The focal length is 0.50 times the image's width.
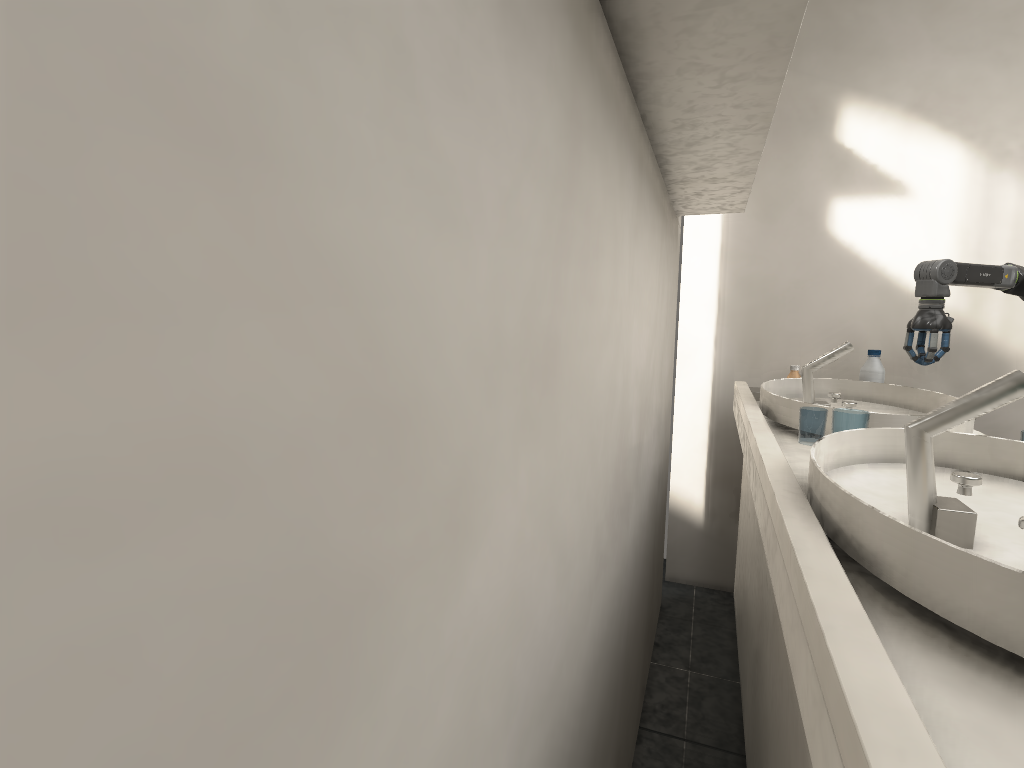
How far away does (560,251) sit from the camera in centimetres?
46.0

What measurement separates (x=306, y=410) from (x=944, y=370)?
7.577 feet

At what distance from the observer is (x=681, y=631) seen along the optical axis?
1928 mm

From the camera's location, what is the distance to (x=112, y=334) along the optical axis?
0.120m

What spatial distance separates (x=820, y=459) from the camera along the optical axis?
88.7 cm

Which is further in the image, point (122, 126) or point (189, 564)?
point (189, 564)

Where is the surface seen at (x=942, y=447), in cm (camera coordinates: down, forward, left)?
(11.4, 95.8, -77.5)

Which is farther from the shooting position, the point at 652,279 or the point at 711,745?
the point at 711,745

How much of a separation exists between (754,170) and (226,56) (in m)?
1.249

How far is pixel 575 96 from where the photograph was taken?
477 mm

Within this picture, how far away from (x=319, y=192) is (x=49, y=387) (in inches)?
3.95

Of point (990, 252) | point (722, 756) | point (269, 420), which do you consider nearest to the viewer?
point (269, 420)

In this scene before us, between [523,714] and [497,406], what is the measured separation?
0.273 meters

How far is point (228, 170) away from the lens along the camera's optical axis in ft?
0.478

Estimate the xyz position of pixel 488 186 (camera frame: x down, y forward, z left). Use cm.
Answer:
(-11.5, 31.0, 1.4)

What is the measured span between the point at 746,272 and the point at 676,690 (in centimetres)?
148.1

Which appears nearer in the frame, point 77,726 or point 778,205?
point 77,726

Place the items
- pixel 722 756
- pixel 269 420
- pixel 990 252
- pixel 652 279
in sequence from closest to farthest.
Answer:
pixel 269 420
pixel 652 279
pixel 722 756
pixel 990 252

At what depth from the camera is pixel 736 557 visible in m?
2.111

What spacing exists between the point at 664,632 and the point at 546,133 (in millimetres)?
1937

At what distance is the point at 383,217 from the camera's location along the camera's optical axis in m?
0.214

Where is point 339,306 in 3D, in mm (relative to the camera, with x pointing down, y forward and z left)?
(-28, 192, 62)

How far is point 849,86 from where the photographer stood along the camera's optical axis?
186.2cm
